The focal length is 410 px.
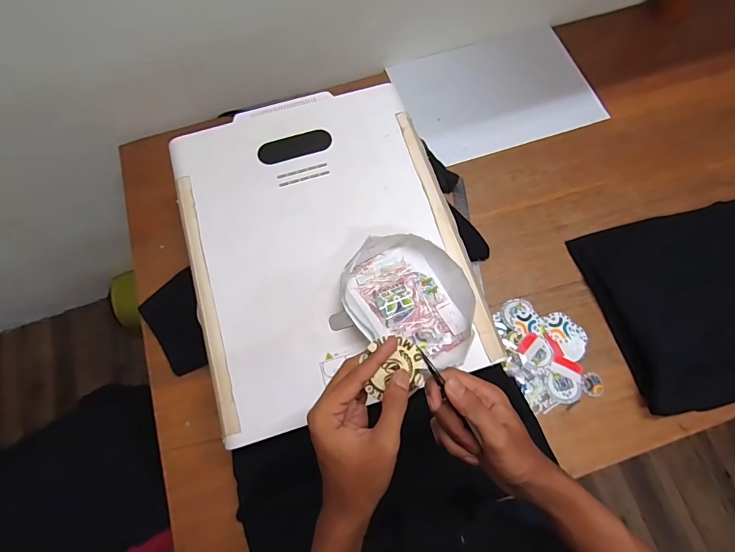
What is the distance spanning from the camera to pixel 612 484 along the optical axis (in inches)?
53.90

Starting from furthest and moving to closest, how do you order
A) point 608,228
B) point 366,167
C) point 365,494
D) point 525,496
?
point 608,228
point 366,167
point 525,496
point 365,494

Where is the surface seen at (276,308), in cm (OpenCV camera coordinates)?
(-13.2, 4.7, 58.9)

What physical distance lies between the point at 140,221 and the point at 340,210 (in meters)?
0.465

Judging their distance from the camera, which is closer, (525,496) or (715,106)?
(525,496)

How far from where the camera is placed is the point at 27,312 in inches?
64.63

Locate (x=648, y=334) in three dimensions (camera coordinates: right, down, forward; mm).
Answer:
(499, 104, 725)

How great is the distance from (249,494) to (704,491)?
154.0 cm

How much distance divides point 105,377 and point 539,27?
1.780 m

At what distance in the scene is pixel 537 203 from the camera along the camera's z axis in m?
0.824

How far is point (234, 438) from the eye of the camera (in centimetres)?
54.2

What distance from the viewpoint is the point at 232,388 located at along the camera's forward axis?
55.8 cm

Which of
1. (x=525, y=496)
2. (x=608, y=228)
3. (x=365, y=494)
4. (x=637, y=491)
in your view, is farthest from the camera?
(x=637, y=491)

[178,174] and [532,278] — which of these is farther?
[532,278]

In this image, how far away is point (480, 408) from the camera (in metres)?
0.356

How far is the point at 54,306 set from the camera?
1.720 metres

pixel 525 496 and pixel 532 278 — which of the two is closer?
pixel 525 496

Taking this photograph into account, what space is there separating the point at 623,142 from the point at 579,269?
325 millimetres

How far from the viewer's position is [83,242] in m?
1.763

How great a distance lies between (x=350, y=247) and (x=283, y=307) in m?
0.134

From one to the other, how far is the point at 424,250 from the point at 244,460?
41.7cm

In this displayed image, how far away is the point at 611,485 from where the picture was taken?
1368 millimetres

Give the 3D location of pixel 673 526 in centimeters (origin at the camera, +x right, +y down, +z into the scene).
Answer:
(98.9, 81.0, 131.9)
